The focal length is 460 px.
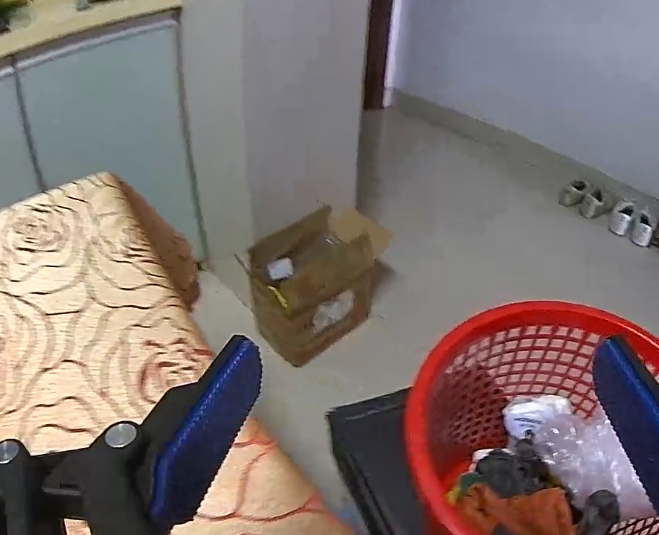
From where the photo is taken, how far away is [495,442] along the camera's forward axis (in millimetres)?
367

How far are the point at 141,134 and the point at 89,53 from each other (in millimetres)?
236

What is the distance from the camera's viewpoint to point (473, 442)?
14.13 inches

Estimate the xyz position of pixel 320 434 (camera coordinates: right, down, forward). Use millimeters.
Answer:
(-31, 357, 944)

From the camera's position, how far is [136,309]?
0.947 feet

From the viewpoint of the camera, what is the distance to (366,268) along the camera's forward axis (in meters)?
1.062

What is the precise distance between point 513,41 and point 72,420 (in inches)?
79.41

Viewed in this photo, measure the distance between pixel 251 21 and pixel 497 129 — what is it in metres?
1.553

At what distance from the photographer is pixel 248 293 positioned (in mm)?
1182

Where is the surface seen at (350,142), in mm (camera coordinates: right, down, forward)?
(46, -296, 1064)

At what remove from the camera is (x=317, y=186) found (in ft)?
3.507

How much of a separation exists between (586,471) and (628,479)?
2.8 cm

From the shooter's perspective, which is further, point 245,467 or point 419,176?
point 419,176

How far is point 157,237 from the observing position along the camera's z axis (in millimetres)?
520

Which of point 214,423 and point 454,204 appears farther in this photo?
point 454,204

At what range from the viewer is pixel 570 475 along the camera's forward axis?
0.803 ft

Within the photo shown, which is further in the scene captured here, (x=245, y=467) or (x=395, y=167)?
(x=395, y=167)

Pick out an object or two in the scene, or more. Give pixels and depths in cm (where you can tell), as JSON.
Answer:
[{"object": "orange paper", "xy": [529, 516], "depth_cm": 22.5}, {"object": "rose-patterned tabletop", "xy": [15, 322]}, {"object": "red basket", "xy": [447, 389], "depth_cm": 27.9}]
